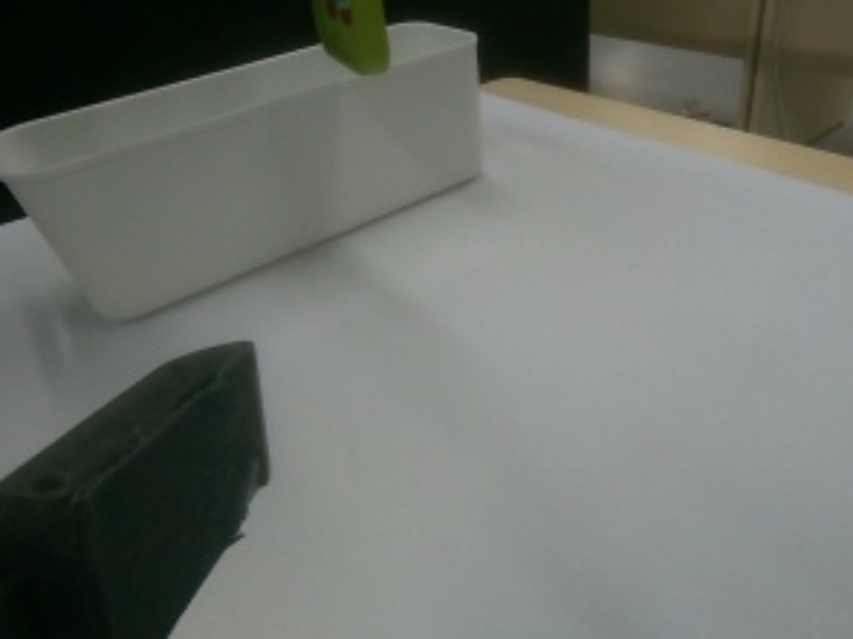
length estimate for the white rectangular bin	25.3 centimetres
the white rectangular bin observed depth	32.8 centimetres
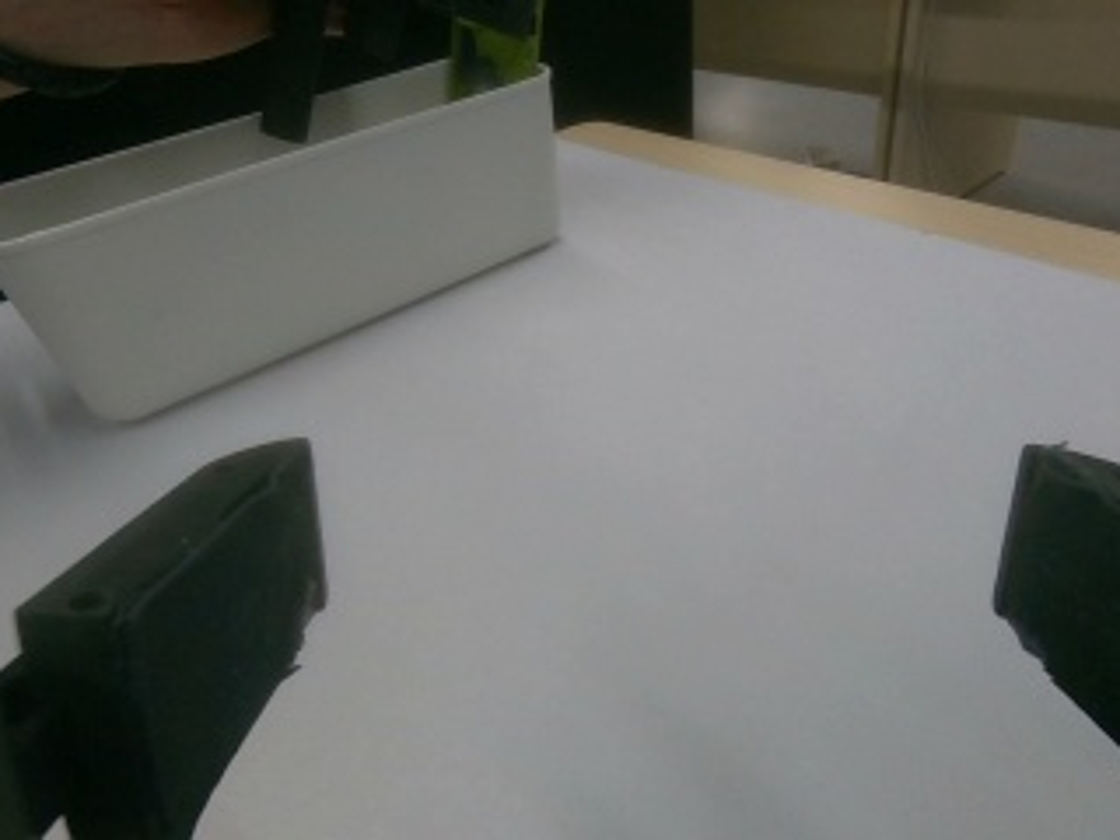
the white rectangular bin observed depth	32.2 centimetres
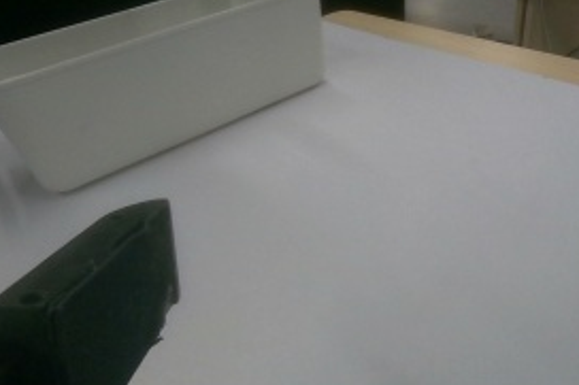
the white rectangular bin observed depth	32.4 centimetres
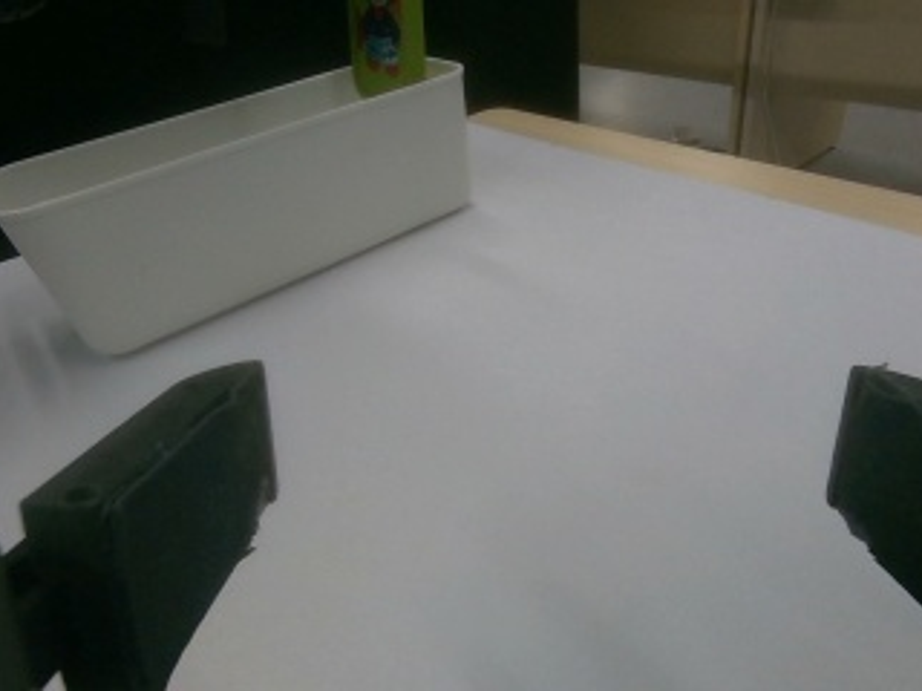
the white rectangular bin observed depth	32.6 centimetres
